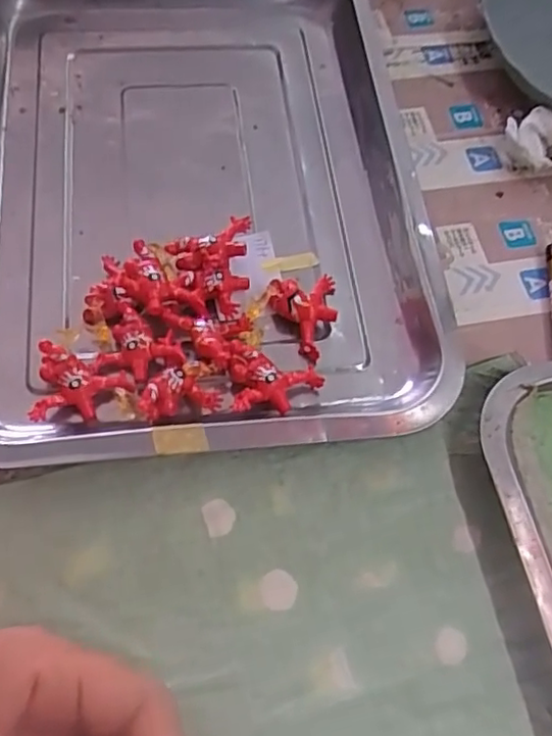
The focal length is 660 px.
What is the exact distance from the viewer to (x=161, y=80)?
43.1 centimetres

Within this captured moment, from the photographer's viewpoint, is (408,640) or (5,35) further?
(5,35)

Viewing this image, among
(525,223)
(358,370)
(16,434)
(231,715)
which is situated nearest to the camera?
(231,715)

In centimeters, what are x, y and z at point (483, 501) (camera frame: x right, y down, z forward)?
(9.9, 6.4, 32.0)

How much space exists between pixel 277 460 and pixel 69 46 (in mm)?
310

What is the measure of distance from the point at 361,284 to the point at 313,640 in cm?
18.9

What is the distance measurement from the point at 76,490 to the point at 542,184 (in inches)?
12.97

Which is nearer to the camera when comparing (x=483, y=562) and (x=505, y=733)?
(x=505, y=733)

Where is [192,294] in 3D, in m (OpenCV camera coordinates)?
(-0.043, -0.038, 0.341)

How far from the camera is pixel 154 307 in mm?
332

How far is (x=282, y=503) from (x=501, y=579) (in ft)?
0.347

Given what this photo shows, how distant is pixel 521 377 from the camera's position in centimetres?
33.0

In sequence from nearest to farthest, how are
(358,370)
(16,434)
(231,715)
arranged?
(231,715) < (16,434) < (358,370)

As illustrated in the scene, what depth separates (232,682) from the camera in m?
0.276

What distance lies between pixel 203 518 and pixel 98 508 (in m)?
0.048

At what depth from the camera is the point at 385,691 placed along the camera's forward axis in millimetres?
280

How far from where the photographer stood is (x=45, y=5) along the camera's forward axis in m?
0.438

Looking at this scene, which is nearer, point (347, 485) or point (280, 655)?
point (280, 655)

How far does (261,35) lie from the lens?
1.450 ft

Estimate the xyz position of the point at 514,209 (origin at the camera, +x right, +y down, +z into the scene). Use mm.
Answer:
(145, -96, 407)

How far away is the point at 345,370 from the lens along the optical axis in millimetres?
347

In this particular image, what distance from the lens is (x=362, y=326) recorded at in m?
0.359

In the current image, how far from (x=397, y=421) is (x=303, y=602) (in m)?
0.093
